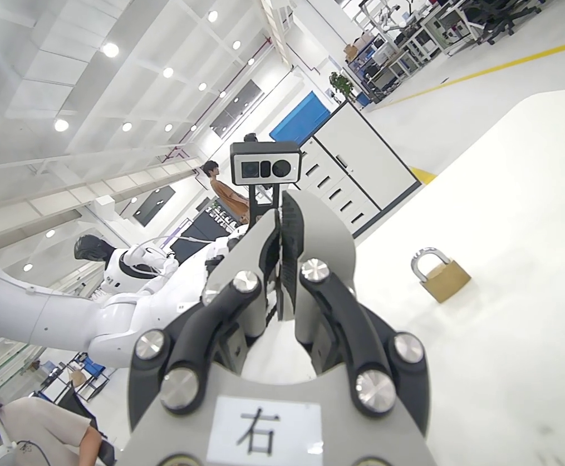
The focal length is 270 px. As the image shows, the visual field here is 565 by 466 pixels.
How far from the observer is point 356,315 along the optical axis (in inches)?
3.31

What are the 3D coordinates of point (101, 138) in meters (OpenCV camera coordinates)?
(-3.765, -1.956, 5.135)

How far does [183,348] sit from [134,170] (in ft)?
24.91

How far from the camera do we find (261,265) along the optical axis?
0.11 m

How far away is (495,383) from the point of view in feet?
0.72

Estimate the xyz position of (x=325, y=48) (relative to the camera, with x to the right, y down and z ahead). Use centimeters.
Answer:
(106.9, -434.8, 590.2)

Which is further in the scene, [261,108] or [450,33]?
[261,108]

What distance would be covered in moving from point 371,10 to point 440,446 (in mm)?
7460

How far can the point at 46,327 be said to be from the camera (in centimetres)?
44.4

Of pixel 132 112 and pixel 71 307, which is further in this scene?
pixel 132 112

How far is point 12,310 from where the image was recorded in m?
0.42

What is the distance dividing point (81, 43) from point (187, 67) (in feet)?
8.25

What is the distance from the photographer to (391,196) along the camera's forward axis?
222.0 cm

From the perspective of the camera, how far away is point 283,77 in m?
6.55

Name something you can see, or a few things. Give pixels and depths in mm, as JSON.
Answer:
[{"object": "lock", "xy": [441, 281], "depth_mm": 309}]

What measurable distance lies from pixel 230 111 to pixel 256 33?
6.472ft

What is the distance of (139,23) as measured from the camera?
3.89m

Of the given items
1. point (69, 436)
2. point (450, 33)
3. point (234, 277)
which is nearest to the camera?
point (234, 277)
